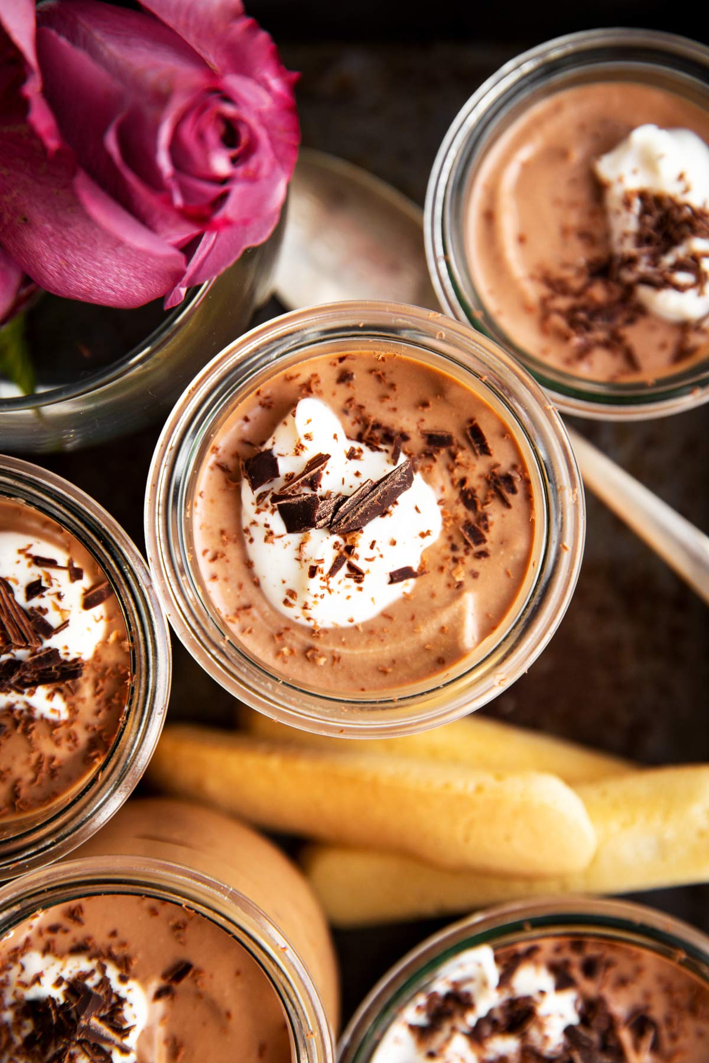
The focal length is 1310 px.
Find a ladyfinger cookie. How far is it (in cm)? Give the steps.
Location: (381, 801)
Edge pixels: (152, 759), (592, 839)
Size in the image = sqrt((592 - 152)^2 + (839 - 759)^2) = 447 px
Physical size: about 9.2 cm
Distance from the camera = focal length * physical size / size in the image = 1310 * 9.2 / 447 = 27.0 cm
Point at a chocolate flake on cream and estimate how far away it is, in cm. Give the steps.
Location: (375, 499)
Edge pixels: (334, 534), (413, 467)
Size in the image = sqrt((413 - 334)^2 + (534 - 467)^2) = 104 px
Physical size: about 1.8 cm
Distance from the camera = focal length * physical size / size in the image = 1310 * 1.8 / 104 = 22.7 cm
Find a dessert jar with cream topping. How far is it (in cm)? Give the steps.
Location: (363, 520)
Edge pixels: (155, 459), (573, 577)
Size in the image = sqrt((573 - 155)^2 + (577 - 459)^2) = 434 px
Physical size: about 8.1 cm
Distance from the camera = focal length * physical size / size in the image = 1310 * 8.1 / 434 = 24.4 cm
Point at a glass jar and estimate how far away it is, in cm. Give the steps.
Location: (433, 353)
Edge pixels: (158, 442), (573, 586)
Size in the image = sqrt((573 - 158)^2 + (586 - 442)^2) = 439 px
Physical size: about 8.3 cm
Distance from the camera = focal length * physical size / size in the image = 1310 * 8.3 / 439 = 24.8 cm
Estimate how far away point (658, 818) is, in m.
0.27
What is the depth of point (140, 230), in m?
0.21
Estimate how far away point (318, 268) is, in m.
0.29
